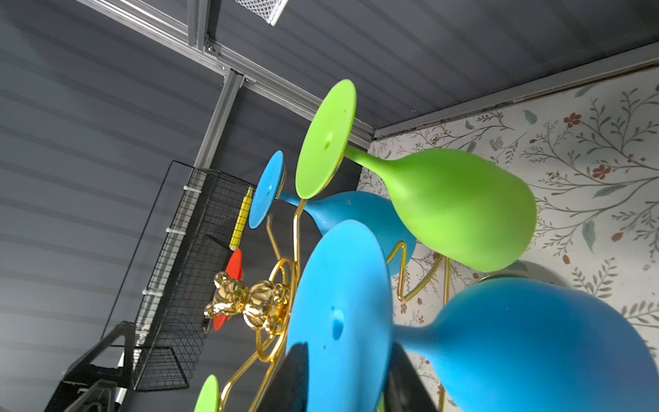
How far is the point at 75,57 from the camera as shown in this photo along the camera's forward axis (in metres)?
0.599

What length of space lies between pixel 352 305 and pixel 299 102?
2.343ft

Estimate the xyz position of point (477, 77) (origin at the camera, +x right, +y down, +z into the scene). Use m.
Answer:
(0.245, -0.201, 0.474)

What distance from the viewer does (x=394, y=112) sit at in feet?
2.289

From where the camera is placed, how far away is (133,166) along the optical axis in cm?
64.7

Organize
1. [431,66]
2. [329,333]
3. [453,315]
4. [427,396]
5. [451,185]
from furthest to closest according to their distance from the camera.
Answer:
[431,66]
[451,185]
[453,315]
[329,333]
[427,396]

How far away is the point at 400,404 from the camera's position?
2.77 inches

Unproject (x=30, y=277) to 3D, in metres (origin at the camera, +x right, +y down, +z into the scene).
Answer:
(-0.549, 0.121, 0.593)

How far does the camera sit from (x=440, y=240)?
0.226 m

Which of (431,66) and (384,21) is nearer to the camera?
(384,21)

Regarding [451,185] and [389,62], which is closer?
[451,185]

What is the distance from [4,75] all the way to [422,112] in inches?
31.28

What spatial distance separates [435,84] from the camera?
0.537 m

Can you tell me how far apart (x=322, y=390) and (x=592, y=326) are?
0.420 feet

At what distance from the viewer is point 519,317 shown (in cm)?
13.4

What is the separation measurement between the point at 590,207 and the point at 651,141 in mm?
78

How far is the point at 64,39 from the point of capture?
0.590 metres

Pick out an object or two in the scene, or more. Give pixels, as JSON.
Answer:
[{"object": "blue glass", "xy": [537, 368]}]
